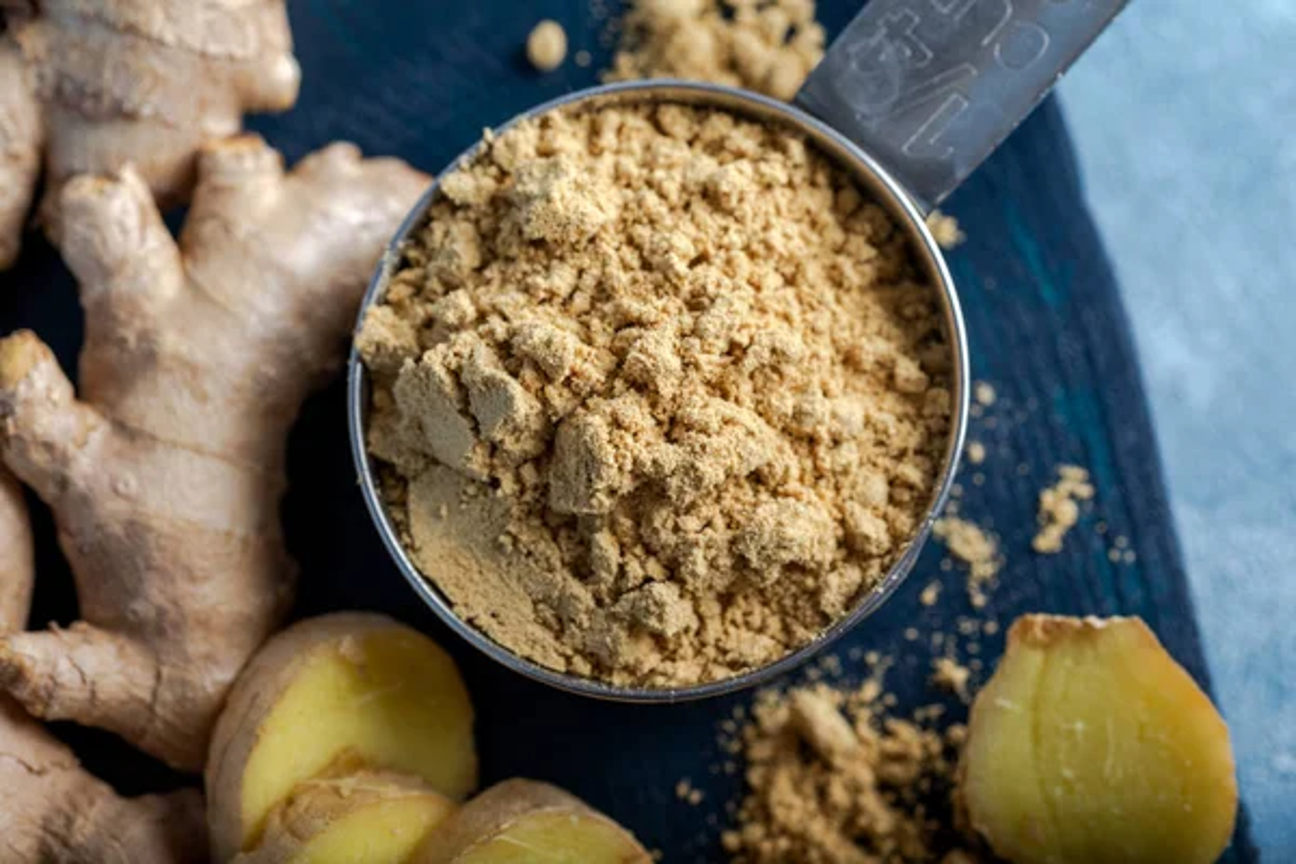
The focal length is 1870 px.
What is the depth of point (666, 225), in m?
0.17
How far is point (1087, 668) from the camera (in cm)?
18.5
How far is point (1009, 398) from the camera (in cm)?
20.2
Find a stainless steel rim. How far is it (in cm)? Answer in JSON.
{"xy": [923, 253], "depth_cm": 17.9}
